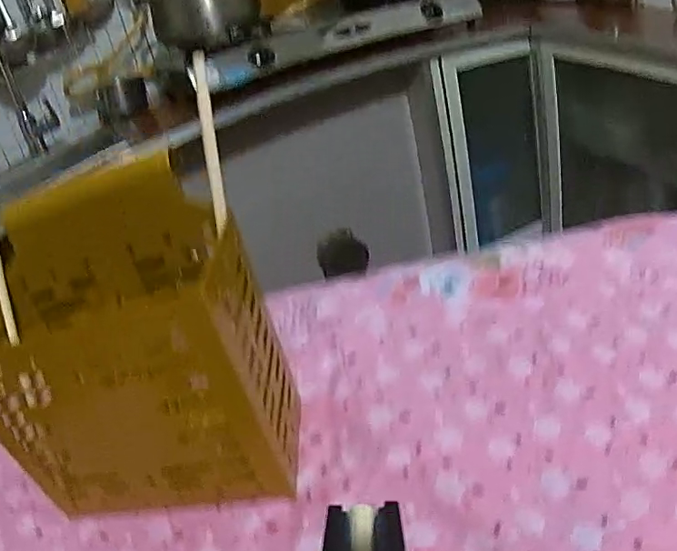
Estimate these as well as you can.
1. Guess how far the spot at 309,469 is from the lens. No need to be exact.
28cm
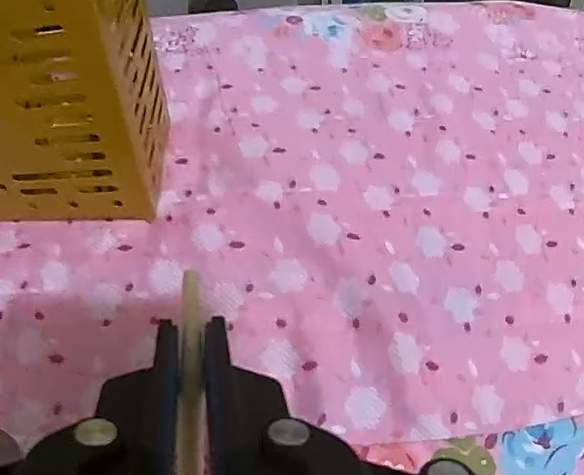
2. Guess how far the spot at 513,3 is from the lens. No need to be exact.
36cm
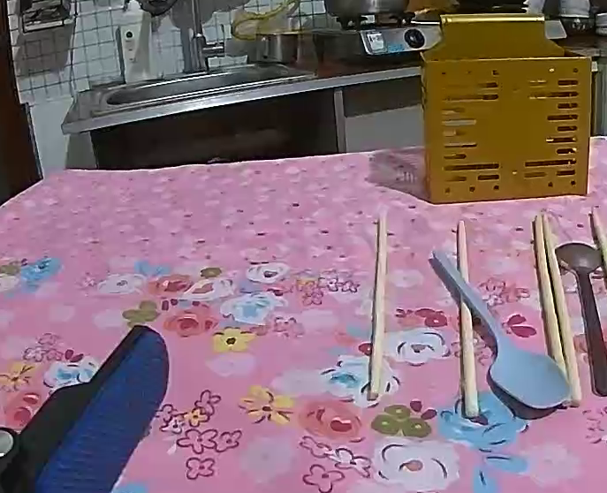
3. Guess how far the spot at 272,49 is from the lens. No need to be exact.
154cm
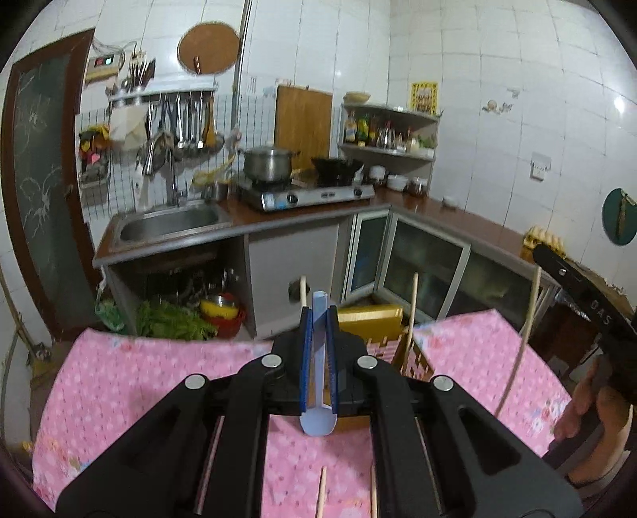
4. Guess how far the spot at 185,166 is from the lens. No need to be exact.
113cm
